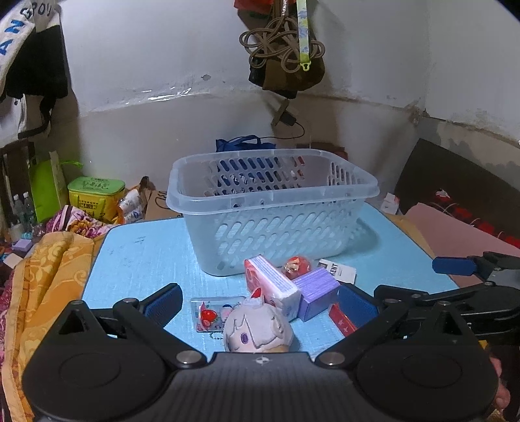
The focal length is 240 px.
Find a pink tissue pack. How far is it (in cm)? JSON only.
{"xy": [271, 286], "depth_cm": 24.8}
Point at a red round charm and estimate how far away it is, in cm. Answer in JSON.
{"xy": [297, 266], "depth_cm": 28.8}
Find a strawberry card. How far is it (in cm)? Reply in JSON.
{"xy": [208, 313], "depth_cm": 24.3}
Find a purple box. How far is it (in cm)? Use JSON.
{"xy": [318, 292], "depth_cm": 25.9}
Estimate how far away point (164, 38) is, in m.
0.711
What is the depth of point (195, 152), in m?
1.009
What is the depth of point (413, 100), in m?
0.998
